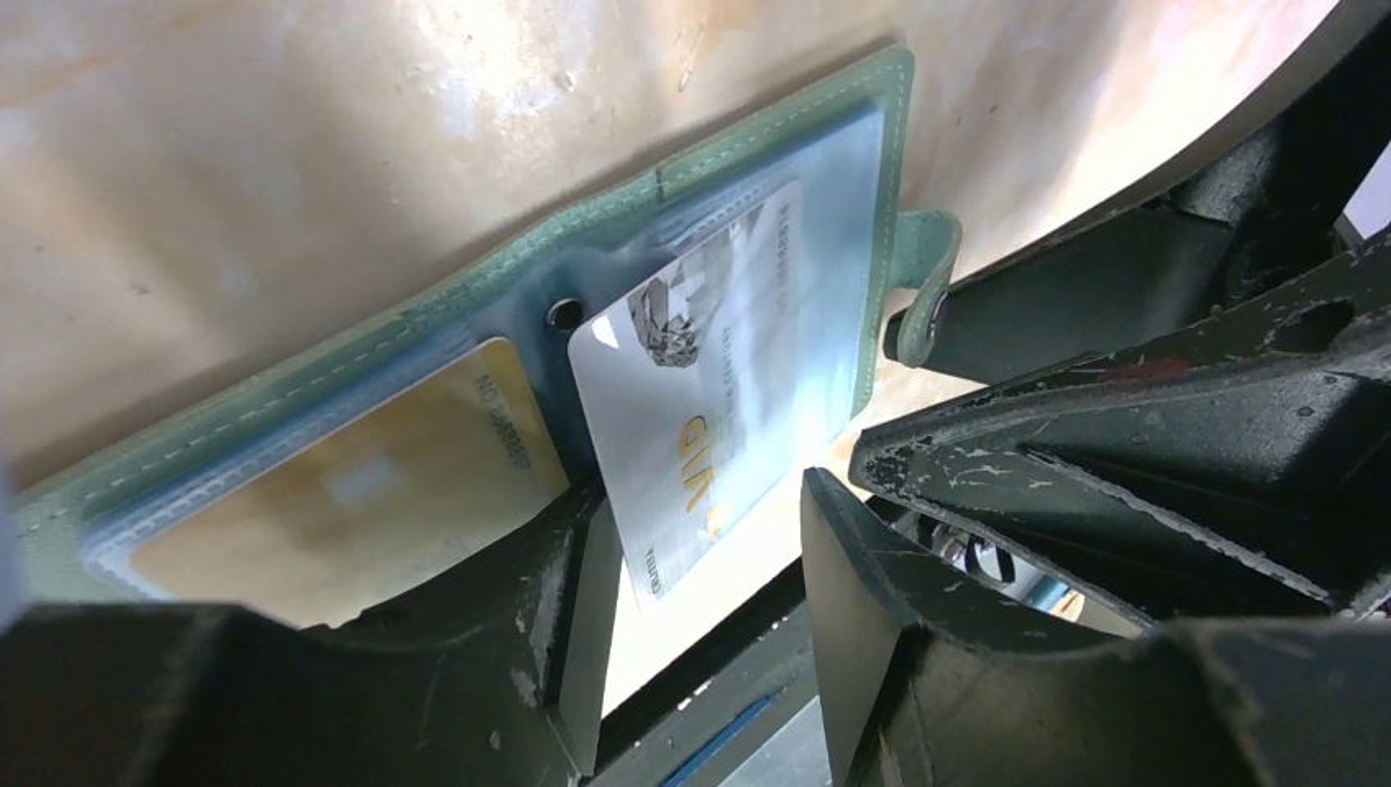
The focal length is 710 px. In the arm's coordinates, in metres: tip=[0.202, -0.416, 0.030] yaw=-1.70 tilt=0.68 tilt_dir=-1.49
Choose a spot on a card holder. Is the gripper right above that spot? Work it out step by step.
Card holder: at (591, 250)
Where the gripper would land: (690, 468)
Offset right in the image ~ -0.014 m
Offset up in the image ~ 0.056 m
Image right, in the arm's axes = (cos(yaw), sin(yaw)) = (cos(-1.70), sin(-1.70)) = (-0.129, -0.992)
Image up, in the arm's axes = (-sin(yaw), cos(yaw)) = (0.992, -0.129)
Move = offset right * image right + offset up * image up = -0.014 * (-0.129, -0.992) + 0.056 * (0.992, -0.129) = (0.057, 0.007) m
New position = tip + move = (0.202, -0.416) + (0.057, 0.007) = (0.259, -0.409) m
Length of the move = sqrt(0.057**2 + 0.007**2) = 0.057 m
Lined up (within 0.02 m)? 0.057 >= 0.02, so no
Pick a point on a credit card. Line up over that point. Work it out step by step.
Credit card: at (432, 476)
Where the gripper would land: (690, 468)
Offset right in the image ~ -0.049 m
Offset up in the image ~ 0.027 m
Image right, in the arm's axes = (cos(yaw), sin(yaw)) = (cos(-1.70), sin(-1.70)) = (-0.129, -0.992)
Image up, in the arm's axes = (-sin(yaw), cos(yaw)) = (0.992, -0.129)
Move = offset right * image right + offset up * image up = -0.049 * (-0.129, -0.992) + 0.027 * (0.992, -0.129) = (0.033, 0.045) m
New position = tip + move = (0.202, -0.416) + (0.033, 0.045) = (0.235, -0.371) m
Length of the move = sqrt(0.033**2 + 0.045**2) = 0.056 m
Lined up before the move (within 0.02 m)? 0.056 >= 0.02, so no
